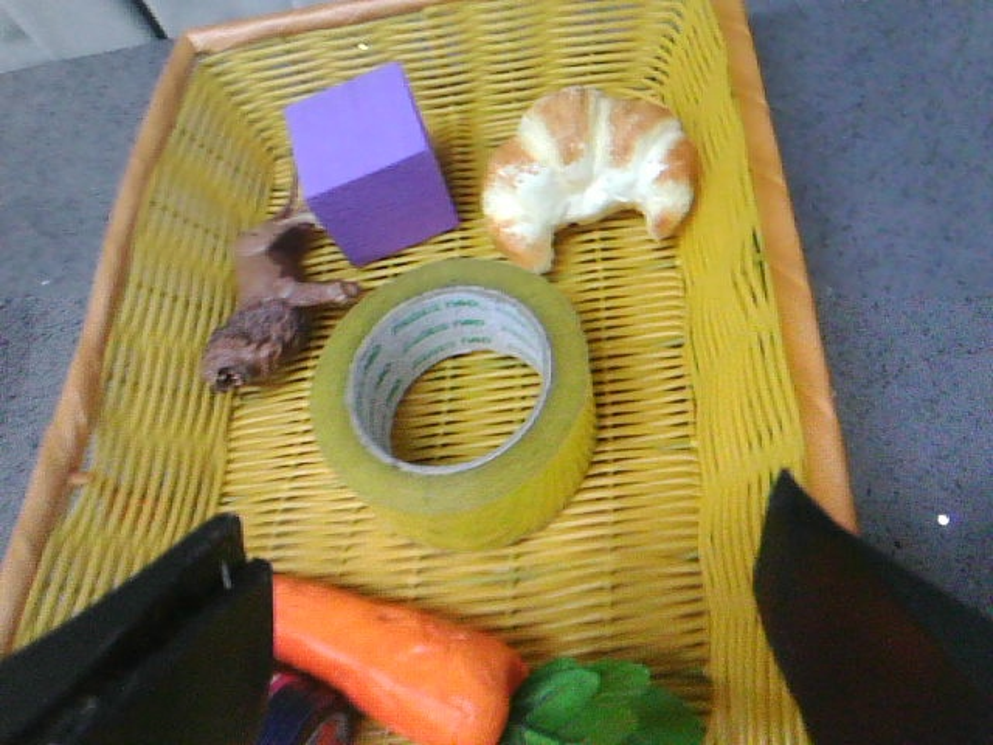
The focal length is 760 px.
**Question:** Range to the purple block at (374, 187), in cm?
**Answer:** ~34.2 cm.

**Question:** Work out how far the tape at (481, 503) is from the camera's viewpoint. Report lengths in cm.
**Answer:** ~26.6 cm.

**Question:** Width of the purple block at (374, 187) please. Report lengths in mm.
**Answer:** ~60 mm.

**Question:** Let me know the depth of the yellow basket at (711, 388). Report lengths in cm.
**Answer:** ~30.7 cm.

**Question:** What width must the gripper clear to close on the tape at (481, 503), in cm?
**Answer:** ~10.8 cm.

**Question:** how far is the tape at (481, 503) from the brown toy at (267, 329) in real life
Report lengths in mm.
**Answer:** ~143 mm.

